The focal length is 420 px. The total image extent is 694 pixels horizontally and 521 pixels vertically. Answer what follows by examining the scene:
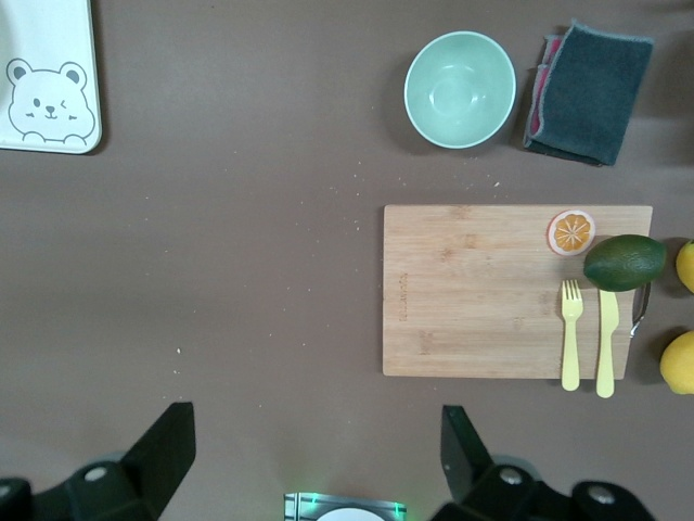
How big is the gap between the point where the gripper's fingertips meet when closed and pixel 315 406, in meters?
0.488

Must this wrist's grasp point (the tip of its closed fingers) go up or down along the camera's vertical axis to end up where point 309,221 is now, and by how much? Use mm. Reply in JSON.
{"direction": "up", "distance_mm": 113}

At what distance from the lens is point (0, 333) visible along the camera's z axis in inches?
24.87

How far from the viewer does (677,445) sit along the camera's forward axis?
597 mm

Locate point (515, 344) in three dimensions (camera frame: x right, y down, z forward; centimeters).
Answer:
(22.3, 11.1, 56.3)

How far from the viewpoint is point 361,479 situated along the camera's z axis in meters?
0.652

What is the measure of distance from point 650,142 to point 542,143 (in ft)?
0.465

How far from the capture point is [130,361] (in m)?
0.628

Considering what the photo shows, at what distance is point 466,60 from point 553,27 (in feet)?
0.369

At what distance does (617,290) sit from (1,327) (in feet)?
2.805

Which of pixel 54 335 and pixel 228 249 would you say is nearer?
pixel 228 249

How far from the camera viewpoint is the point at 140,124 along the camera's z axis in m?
0.540

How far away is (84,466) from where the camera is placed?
2.238 ft

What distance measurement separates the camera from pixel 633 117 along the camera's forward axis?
49.7cm

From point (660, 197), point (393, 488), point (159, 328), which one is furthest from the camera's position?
point (393, 488)

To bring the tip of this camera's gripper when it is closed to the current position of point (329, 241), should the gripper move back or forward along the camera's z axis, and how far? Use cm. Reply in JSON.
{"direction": "forward", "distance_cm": 39.7}

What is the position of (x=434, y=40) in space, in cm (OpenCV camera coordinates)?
(10.0, -26.1, 49.1)

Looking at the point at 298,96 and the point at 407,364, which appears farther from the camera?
the point at 407,364

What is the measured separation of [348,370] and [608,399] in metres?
0.370

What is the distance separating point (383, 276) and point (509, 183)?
0.198 meters

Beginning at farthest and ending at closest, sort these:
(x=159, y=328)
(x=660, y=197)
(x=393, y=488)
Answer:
(x=393, y=488) > (x=159, y=328) > (x=660, y=197)

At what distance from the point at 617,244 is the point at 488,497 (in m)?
0.475

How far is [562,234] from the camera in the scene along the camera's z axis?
0.518 m

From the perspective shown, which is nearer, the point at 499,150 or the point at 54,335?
the point at 499,150

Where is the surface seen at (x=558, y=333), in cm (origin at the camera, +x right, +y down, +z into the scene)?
(27.8, 9.5, 55.5)

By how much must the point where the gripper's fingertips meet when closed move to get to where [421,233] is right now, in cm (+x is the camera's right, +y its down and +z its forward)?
(10.2, -9.6, 37.2)

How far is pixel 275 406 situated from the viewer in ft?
2.065
